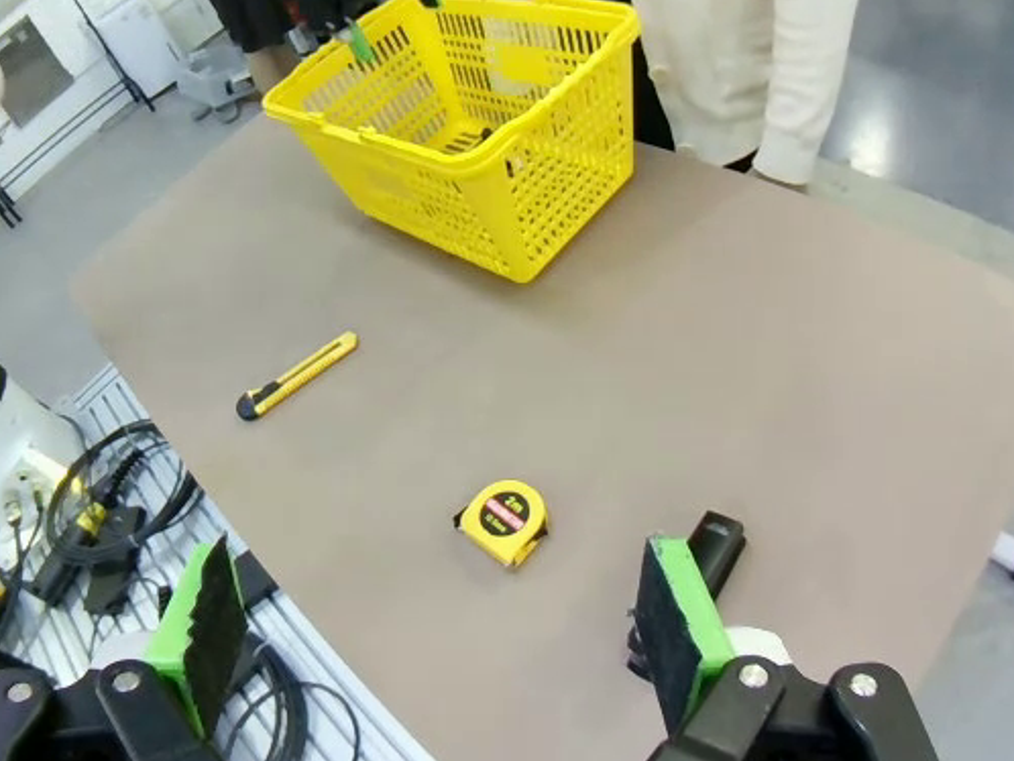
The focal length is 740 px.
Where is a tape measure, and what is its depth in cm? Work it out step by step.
Position in the image: (503, 519)
Edge pixels: (483, 547), (532, 487)
Span in the image = sqrt((532 - 483)^2 + (547 - 487)^2) = 77 px
Real span ≈ 5.8 cm
Depth = focal length * real span / span in the image = 740 * 5.8 / 77 = 55.7 cm
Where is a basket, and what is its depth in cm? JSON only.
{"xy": [499, 82], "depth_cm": 82.9}
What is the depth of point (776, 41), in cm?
63.2
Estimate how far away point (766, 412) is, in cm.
53.2
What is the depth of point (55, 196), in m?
3.770
